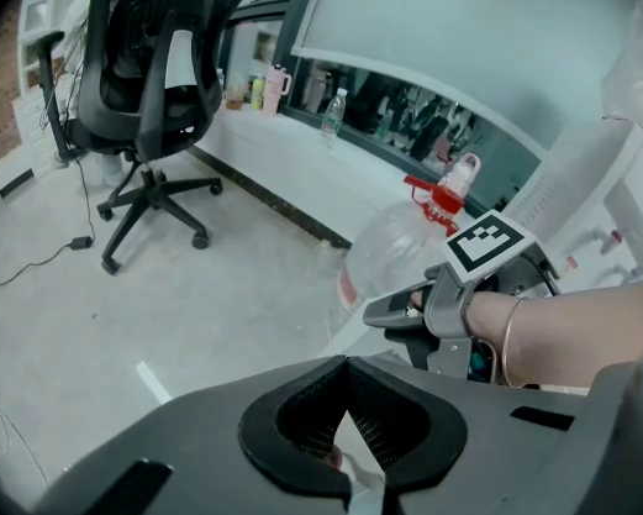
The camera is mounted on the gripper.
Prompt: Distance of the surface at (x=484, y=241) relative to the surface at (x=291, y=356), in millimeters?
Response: ~556 mm.

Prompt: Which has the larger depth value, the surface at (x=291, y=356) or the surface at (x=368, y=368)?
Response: The surface at (x=291, y=356).

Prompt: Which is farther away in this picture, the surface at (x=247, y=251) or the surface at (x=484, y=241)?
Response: The surface at (x=247, y=251).

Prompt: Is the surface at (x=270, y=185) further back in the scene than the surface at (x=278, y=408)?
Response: Yes.

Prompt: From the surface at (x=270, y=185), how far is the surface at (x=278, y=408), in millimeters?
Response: ~968 mm.

